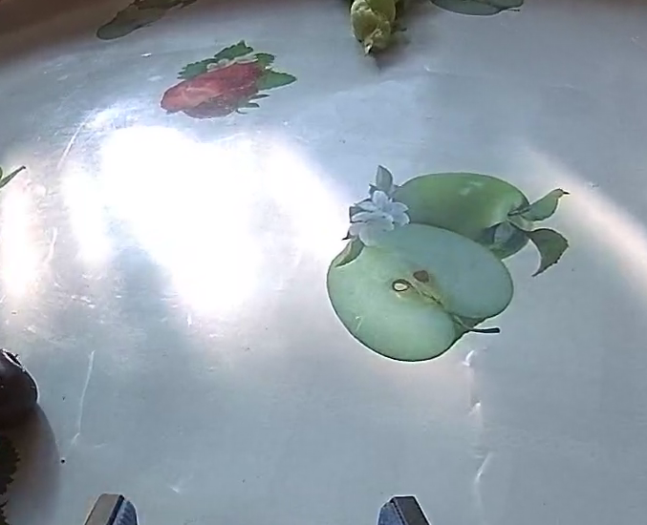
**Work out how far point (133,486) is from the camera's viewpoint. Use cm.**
15.4 cm

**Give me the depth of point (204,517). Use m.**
0.144 m

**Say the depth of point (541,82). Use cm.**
27.2 cm

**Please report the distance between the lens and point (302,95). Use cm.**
28.9 cm

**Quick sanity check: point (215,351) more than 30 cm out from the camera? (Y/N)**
N

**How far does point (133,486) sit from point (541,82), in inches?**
10.0 in

